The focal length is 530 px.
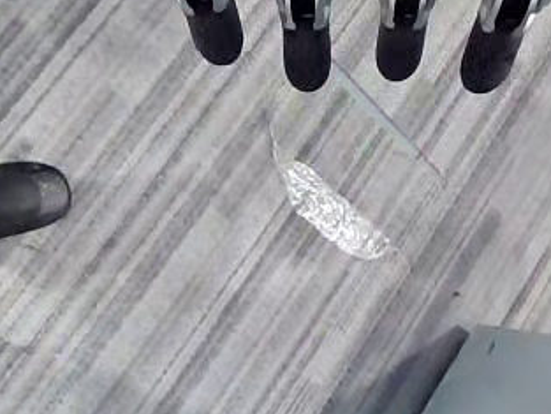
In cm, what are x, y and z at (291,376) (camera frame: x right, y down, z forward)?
(1.9, 20.9, 64.2)

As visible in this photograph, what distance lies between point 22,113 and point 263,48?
27.9 centimetres

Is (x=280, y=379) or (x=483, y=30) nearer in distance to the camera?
(x=483, y=30)

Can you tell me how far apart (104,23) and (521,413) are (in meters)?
0.628

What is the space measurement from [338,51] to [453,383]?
0.468m

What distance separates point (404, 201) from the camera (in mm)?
732

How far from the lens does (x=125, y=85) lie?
0.638 m

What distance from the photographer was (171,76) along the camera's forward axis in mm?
655

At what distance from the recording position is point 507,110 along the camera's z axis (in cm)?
81.9

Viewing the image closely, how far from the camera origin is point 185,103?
25.79 inches

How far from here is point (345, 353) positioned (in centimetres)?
67.1

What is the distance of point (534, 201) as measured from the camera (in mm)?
819

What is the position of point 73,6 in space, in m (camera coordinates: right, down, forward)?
(-0.210, -0.206, 0.636)

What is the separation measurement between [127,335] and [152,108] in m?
0.255

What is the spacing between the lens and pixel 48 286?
582mm

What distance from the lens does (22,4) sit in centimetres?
62.3

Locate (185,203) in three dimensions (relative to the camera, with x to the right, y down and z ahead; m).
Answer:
(-0.101, -0.002, 0.638)

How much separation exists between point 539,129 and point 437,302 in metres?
0.339

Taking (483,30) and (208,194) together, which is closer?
(483,30)

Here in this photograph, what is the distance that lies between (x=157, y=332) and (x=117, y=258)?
9.2 centimetres

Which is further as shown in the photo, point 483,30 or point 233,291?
point 233,291
